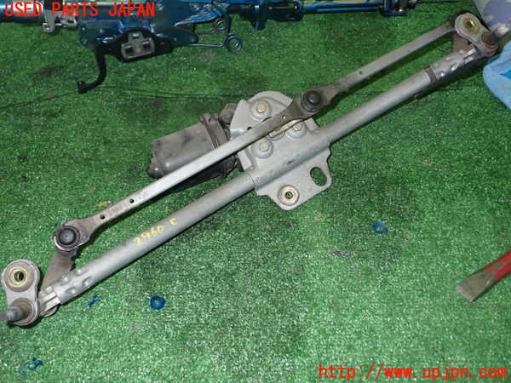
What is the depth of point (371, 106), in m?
0.61
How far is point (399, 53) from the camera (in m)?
0.63
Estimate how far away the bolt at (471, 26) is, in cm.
68.4
